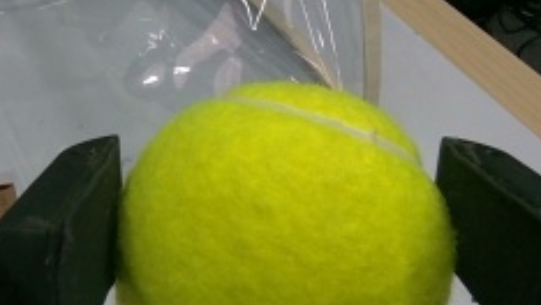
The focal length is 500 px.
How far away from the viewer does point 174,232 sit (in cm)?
7.0

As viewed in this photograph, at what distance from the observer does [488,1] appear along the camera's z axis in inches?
63.84

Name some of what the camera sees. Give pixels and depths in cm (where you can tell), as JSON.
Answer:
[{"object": "yellow tennis ball", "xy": [285, 246], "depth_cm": 6.6}, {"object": "clear plastic bag", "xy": [130, 12]}]

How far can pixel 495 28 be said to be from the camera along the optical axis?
5.403 feet

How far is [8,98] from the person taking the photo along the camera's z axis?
0.29 m

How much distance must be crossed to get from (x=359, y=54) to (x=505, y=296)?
24.6cm

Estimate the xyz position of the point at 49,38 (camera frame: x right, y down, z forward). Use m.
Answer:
(-0.152, -0.079, 0.335)

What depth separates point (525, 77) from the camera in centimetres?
44.4

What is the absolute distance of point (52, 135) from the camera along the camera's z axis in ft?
0.93

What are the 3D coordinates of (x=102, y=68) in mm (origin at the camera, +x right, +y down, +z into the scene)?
(-112, -56, 326)

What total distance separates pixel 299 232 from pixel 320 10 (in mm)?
368

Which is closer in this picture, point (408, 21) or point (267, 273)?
point (267, 273)

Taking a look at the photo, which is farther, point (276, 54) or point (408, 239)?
point (276, 54)

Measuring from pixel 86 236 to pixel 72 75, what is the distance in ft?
0.90

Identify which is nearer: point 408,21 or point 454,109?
point 454,109

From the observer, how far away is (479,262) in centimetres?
8.2

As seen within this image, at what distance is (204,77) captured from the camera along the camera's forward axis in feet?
1.11

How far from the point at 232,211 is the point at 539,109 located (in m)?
0.42
